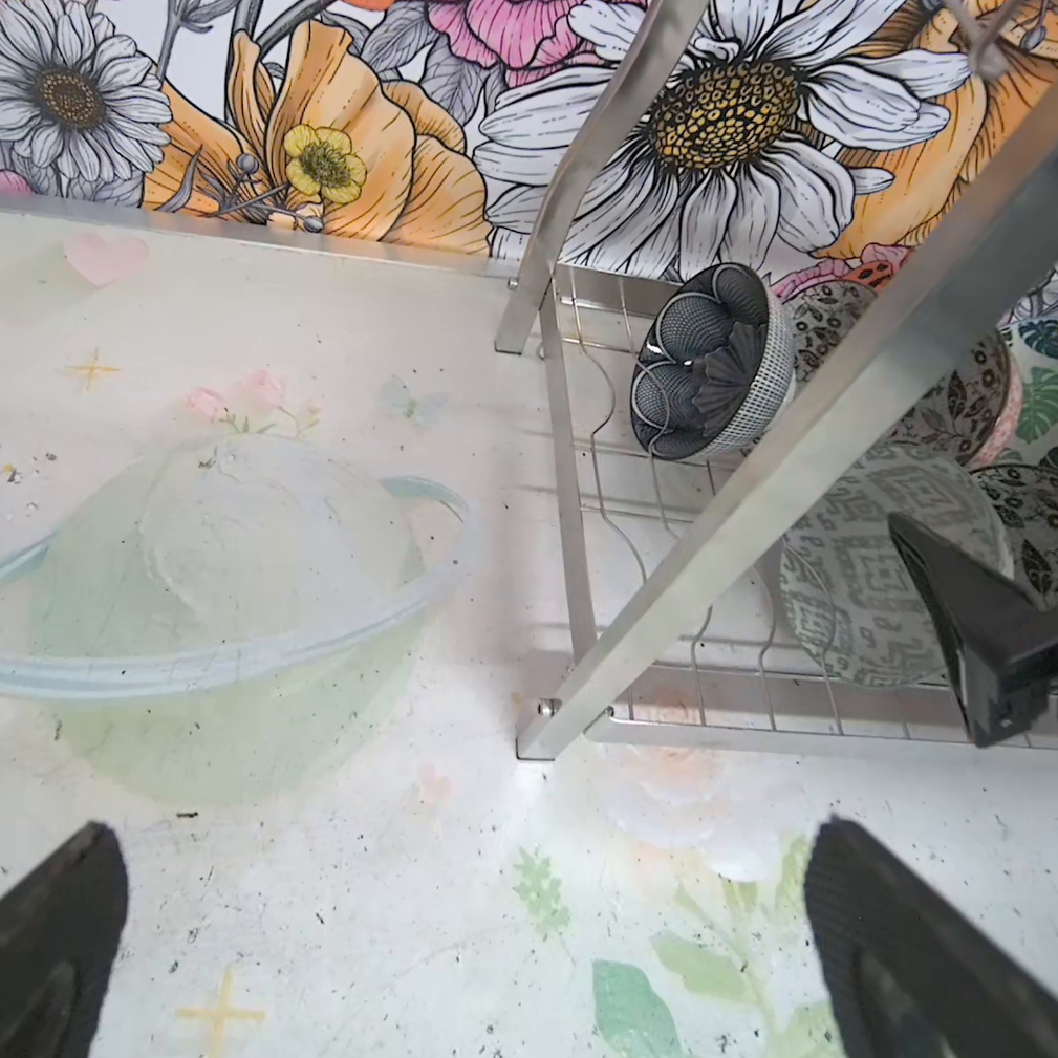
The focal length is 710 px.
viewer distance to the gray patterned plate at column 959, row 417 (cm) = 46.5
